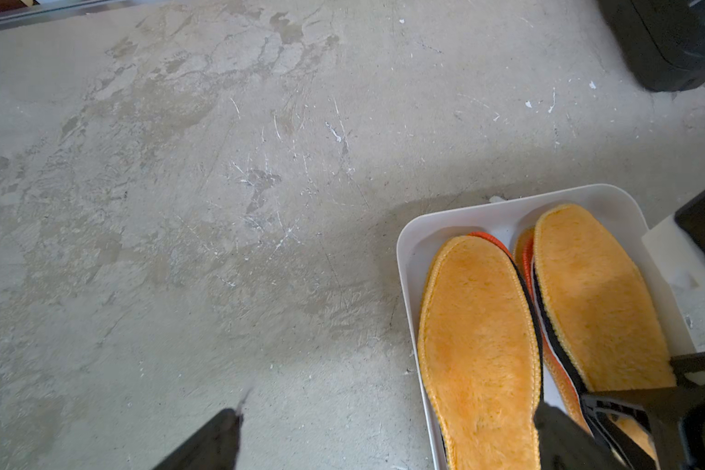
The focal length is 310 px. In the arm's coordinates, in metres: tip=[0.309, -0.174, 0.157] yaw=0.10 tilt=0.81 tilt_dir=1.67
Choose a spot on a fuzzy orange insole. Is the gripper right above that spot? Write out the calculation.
Fuzzy orange insole: at (477, 339)
Going straight down, the gripper lands at: (395, 392)
Gap right in the image ≈ 0.056 m
Gap up in the image ≈ 0.034 m
Image right, in the arm's axes = (cos(yaw), sin(yaw)) = (cos(0.10), sin(0.10)) = (0.995, 0.100)
Image up, in the arm's axes = (-sin(yaw), cos(yaw)) = (-0.100, 0.995)
Move = gap right * image right + gap up * image up = 0.056 * (0.995, 0.100) + 0.034 * (-0.100, 0.995) = (0.052, 0.039) m
New position = tip + move = (0.309, -0.174) + (0.052, 0.039) = (0.361, -0.135) m
Distance to move = sqrt(0.052^2 + 0.039^2) = 0.065 m
Lined up (within 0.02 m)? 0.065 >= 0.02, so no
